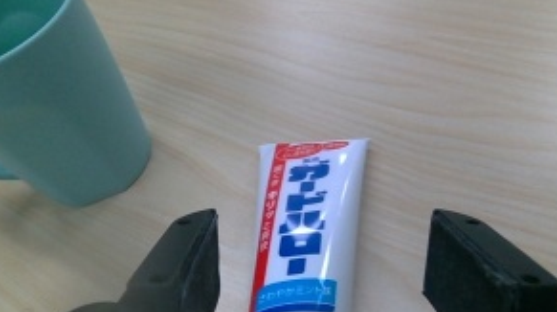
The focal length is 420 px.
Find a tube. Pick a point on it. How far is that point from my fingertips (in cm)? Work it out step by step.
Where the fingertips would meet: pixel (319, 238), depth ≈ 11.2 cm
Tube: pixel (293, 280), depth ≈ 16.2 cm
Ahead = object depth − fingertip depth = 16.2 − 11.2 = 5.0 cm
Right of the fingertips ≈ -0.6 cm
Down from the fingertips ≈ 1.9 cm
Straight-line distance = √(ahead² + right² + down²) = √(5.0² + (-0.6)² + 1.9²) = 5.4 cm
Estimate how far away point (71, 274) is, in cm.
22.1
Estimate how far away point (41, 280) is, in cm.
22.1
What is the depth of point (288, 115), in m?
0.26
